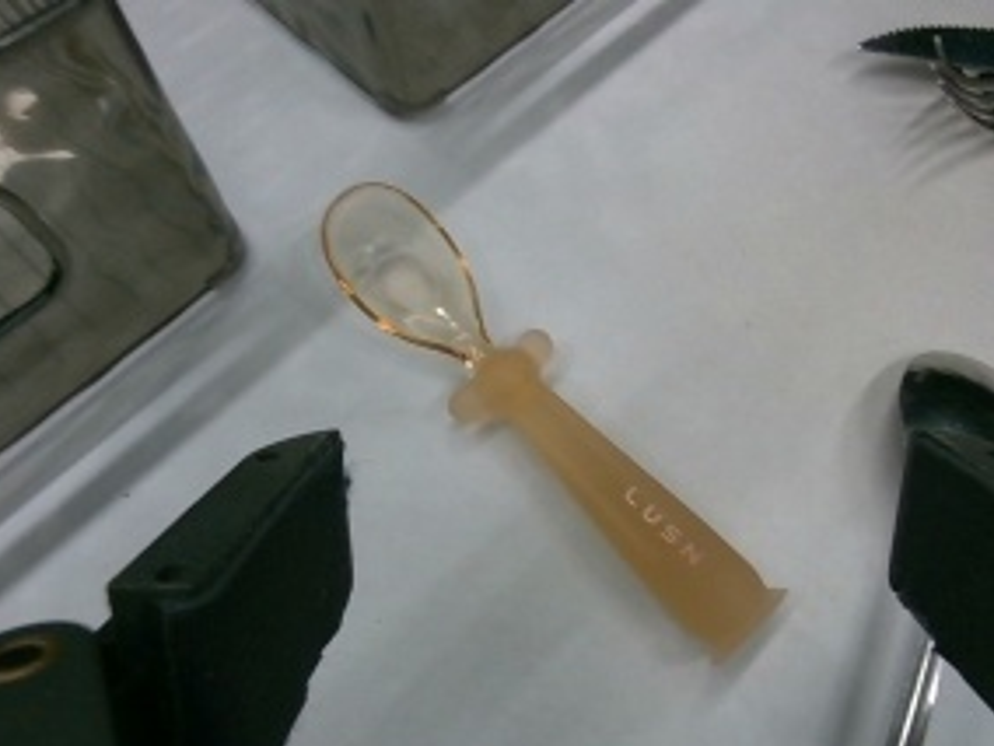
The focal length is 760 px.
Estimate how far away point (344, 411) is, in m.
0.171
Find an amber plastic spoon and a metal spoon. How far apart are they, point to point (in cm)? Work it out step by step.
Amber plastic spoon: pixel (558, 436), depth ≈ 16.1 cm
Metal spoon: pixel (943, 397), depth ≈ 17.5 cm
Offset across the image ≈ 8.9 cm
Depth offset = 17.5 - 16.1 = 1.4 cm
Distance = sqrt(offset across the image^2 + depth offset^2) = sqrt(8.9^2 + 1.4^2) = 9.0 cm
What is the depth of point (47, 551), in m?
0.157
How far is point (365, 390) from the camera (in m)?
0.173
